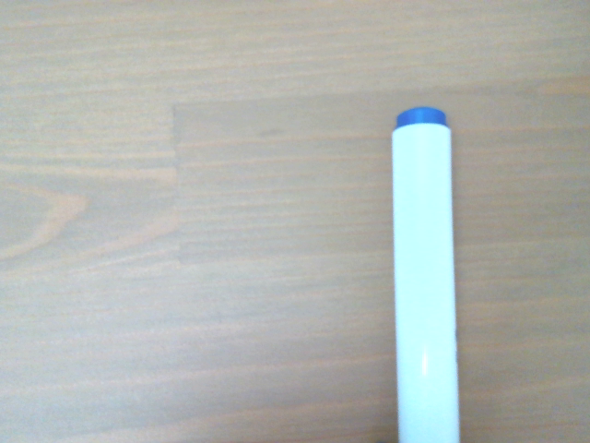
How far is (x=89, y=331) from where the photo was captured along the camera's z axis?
0.514 feet

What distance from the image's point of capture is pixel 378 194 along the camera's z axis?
160 millimetres

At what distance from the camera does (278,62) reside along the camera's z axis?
0.545 ft

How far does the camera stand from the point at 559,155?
0.523ft

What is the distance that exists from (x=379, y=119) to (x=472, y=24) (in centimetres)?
3.9

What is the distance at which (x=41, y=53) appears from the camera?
6.52 inches

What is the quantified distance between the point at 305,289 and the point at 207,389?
38 mm

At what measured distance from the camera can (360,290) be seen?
157 millimetres

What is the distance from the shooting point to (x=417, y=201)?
14.4cm

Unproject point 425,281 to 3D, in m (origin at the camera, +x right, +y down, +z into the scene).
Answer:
(0.033, 0.015, 0.141)

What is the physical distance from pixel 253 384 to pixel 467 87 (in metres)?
0.104

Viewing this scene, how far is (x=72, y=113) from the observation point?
16.5cm

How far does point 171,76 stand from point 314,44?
0.142 feet

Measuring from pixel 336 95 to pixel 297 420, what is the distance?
0.093 metres

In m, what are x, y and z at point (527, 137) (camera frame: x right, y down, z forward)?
(0.066, -0.024, 0.160)

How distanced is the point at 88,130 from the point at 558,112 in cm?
13.6

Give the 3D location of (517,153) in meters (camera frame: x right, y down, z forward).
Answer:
(0.063, -0.020, 0.160)

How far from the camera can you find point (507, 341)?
0.154 m
